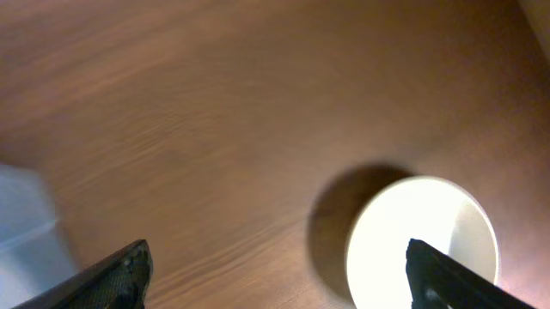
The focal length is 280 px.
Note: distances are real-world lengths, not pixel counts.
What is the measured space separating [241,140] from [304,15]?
0.19 meters

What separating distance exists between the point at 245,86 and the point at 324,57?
117 mm

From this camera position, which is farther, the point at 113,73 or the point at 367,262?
the point at 367,262

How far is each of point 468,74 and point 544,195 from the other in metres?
0.22

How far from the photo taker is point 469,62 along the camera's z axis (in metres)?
0.41

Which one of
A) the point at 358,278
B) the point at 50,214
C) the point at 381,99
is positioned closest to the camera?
the point at 50,214

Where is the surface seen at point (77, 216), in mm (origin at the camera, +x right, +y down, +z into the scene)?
(-228, 74, 323)

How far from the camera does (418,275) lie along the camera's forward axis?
0.09 metres

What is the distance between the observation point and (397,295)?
0.37 meters

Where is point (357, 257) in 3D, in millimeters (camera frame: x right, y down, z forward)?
(112, 136, 365)

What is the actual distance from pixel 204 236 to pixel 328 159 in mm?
186

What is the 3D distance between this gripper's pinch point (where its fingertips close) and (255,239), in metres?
0.27

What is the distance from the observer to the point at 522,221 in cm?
40.9

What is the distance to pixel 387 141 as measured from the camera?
1.267 ft

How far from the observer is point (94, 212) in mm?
326

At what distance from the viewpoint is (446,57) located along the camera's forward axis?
1.342 ft

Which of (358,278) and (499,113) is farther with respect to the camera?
(499,113)

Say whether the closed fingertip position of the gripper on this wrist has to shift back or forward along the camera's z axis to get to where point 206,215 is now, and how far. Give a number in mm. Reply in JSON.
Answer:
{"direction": "forward", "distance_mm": 250}

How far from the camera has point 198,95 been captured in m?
0.35

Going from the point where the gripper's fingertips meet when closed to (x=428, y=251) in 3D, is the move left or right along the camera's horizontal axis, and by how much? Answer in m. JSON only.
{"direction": "right", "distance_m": 0.046}

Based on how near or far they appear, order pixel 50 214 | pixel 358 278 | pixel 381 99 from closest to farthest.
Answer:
pixel 50 214, pixel 358 278, pixel 381 99

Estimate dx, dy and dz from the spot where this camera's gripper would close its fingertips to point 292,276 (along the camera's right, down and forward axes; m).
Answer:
(0.026, 0.123, 0.260)

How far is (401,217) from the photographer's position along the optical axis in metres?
0.38

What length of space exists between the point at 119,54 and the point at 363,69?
321mm

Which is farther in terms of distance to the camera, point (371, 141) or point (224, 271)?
point (371, 141)

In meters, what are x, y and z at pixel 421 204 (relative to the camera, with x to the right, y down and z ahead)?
(0.205, 0.071, 0.382)

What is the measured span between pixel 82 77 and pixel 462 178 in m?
0.52
